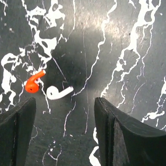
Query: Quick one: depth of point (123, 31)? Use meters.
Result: 0.20 m from the camera.
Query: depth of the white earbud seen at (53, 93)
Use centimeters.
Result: Around 20 cm.
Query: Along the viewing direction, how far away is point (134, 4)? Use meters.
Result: Looks like 0.19 m.
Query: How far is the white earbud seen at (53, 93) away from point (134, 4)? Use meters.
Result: The distance is about 0.14 m.
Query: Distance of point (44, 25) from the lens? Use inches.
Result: Estimated at 7 in.
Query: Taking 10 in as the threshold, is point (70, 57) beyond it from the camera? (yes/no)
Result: No
